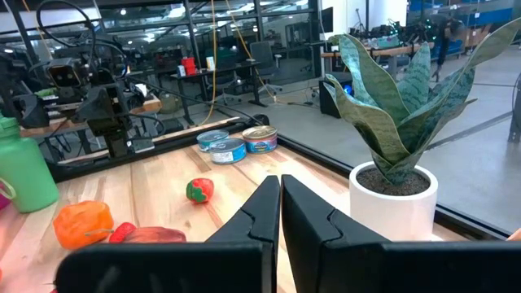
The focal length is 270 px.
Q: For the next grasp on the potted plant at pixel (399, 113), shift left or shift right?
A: right
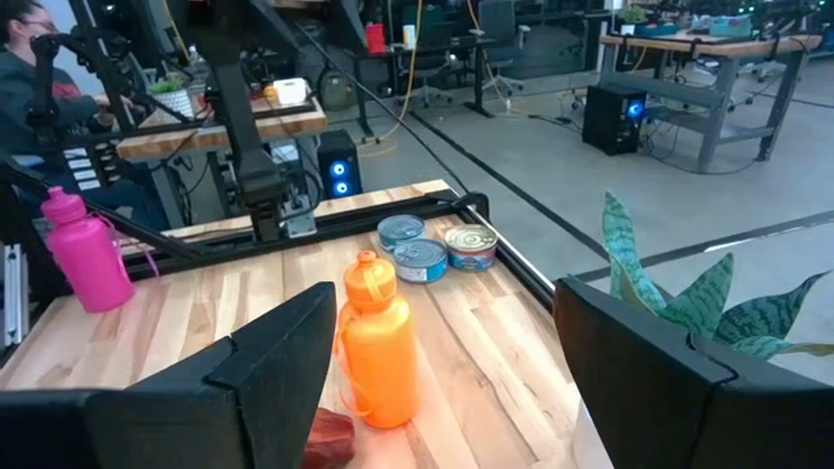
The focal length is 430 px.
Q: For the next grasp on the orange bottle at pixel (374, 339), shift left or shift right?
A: left
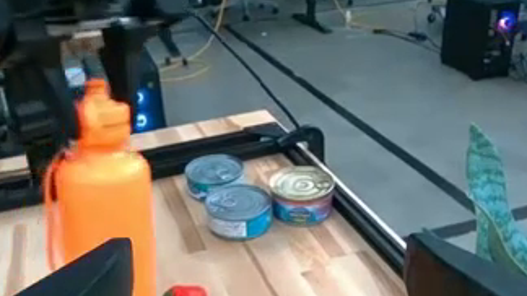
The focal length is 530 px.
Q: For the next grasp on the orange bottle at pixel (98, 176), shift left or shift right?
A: left
